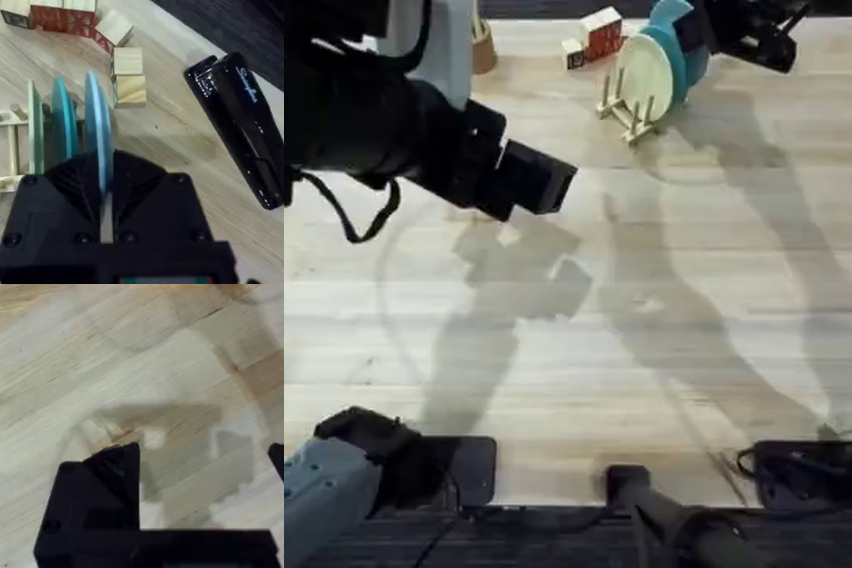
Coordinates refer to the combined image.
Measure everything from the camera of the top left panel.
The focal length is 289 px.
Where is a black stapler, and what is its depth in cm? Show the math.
Pixel: (242, 125)
Opposite edges: (224, 144), (272, 115)
Span in pixels = sqrt((272 - 224)^2 + (144 - 115)^2) = 56 px
Physical span: about 6.1 cm
Distance from the camera = focal length * physical span / span in pixels = 289 * 6.1 / 56 = 31.5 cm
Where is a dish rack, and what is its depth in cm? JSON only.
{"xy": [13, 150], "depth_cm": 30.2}
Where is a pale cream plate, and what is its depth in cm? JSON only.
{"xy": [33, 118], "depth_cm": 20.7}
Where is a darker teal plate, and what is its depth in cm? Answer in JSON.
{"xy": [62, 114], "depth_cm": 21.6}
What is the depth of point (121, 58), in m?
0.298
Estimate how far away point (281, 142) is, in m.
0.284
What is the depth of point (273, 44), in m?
1.301
